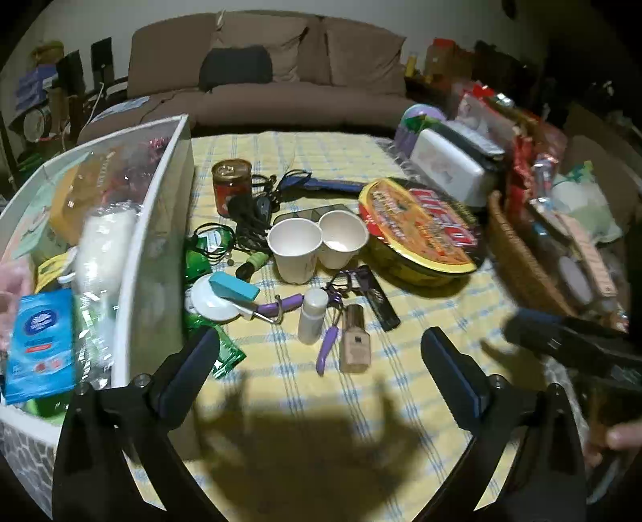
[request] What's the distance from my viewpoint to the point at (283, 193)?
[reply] 33.5 cm
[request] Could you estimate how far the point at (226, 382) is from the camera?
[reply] 16.7 cm
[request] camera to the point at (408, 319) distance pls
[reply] 23.0 cm
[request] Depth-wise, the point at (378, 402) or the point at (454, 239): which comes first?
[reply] the point at (378, 402)
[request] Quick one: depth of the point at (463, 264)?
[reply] 22.1 cm
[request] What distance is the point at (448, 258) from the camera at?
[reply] 22.4 cm
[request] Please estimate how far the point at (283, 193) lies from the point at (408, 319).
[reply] 23.0 cm
